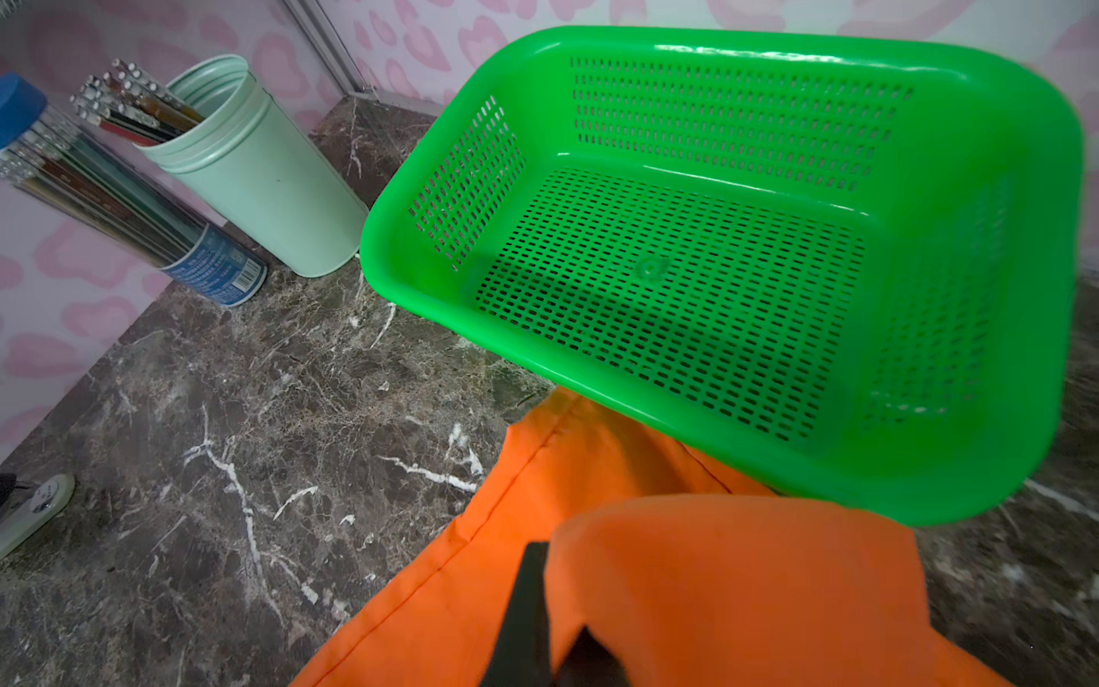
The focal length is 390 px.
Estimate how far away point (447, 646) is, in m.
0.244
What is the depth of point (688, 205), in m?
0.337
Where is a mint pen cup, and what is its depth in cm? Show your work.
Pixel: (246, 161)
Edges: (224, 216), (295, 126)
Span in the image = sqrt((295 - 224)^2 + (216 - 126)^2) = 115 px
True span: about 9.9 cm
Distance = focal length * true span / span in the image = 390 * 9.9 / 115 = 33.6 cm
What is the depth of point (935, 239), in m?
0.243
